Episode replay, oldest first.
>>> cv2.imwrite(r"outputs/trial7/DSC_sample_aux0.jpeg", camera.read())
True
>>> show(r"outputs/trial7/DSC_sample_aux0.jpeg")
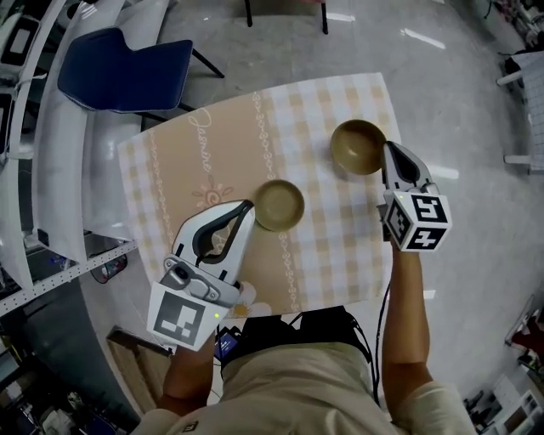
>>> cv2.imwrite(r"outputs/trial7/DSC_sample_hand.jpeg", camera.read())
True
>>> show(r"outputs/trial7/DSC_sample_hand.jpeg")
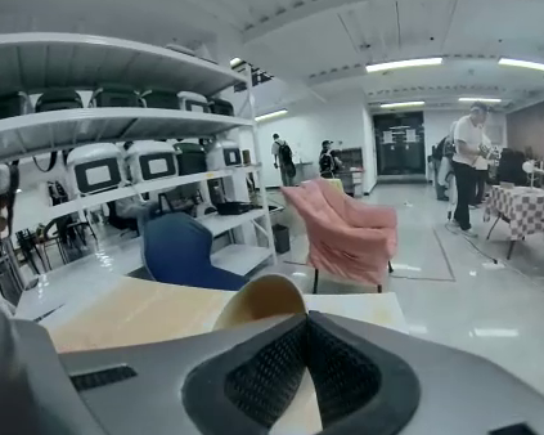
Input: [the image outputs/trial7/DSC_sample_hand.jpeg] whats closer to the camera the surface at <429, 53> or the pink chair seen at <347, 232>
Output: The pink chair seen at <347, 232>
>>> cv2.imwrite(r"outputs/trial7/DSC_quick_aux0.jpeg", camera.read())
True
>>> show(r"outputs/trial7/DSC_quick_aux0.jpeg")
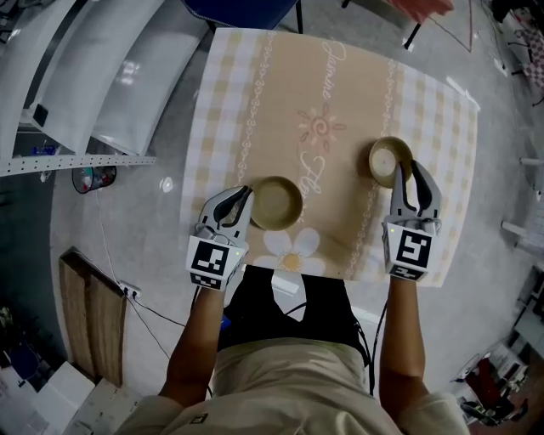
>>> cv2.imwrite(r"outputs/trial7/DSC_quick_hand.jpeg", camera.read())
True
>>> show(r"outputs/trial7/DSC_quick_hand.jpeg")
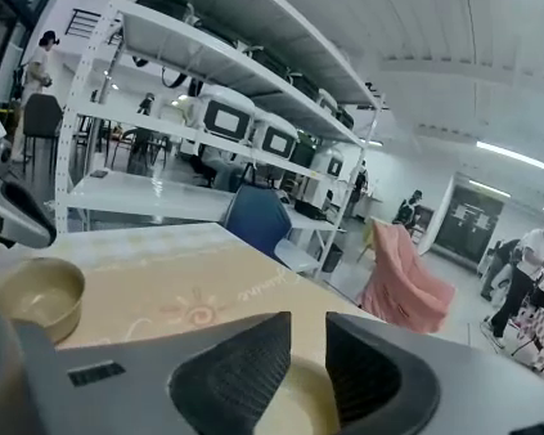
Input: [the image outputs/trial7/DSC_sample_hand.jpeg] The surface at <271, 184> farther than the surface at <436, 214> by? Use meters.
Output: 3.18 m
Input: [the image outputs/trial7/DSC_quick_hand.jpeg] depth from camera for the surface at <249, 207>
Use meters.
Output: 1.13 m
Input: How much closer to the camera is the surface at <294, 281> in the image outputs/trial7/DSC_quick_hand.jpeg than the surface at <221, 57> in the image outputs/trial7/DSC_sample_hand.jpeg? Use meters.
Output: 1.46 m
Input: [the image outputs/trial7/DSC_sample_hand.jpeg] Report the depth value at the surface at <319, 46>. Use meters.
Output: 2.47 m
